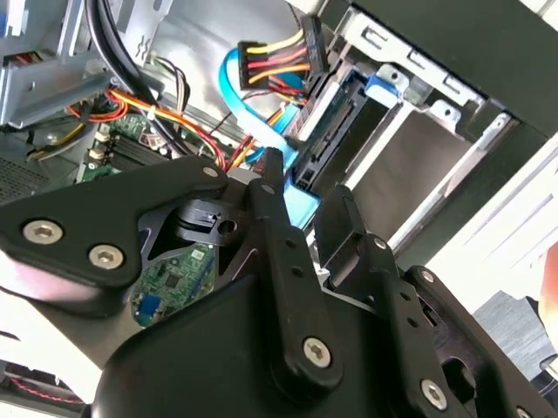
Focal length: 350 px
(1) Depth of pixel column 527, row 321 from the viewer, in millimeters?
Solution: 1672 millimeters
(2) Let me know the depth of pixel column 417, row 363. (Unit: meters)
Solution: 0.072 meters
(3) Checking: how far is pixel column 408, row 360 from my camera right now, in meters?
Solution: 0.072 meters
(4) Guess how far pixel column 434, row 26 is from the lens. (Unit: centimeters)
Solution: 14.7 centimeters
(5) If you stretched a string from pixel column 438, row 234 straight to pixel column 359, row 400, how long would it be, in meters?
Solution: 0.155 meters
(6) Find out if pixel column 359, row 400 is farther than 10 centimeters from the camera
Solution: No
